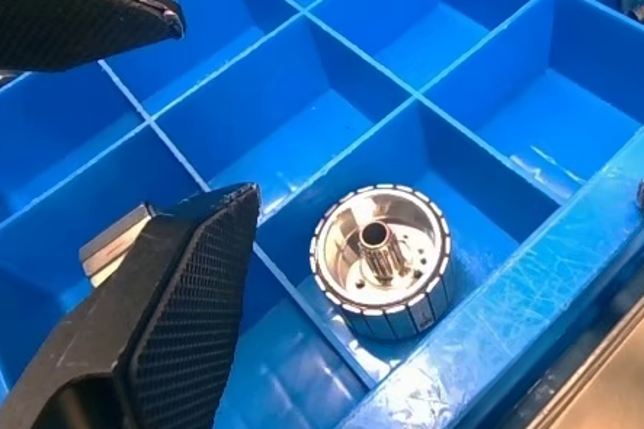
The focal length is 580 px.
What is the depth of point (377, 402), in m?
0.09
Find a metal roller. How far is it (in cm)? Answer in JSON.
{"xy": [383, 243], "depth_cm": 14.0}
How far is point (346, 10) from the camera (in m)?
0.19
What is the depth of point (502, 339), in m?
0.10
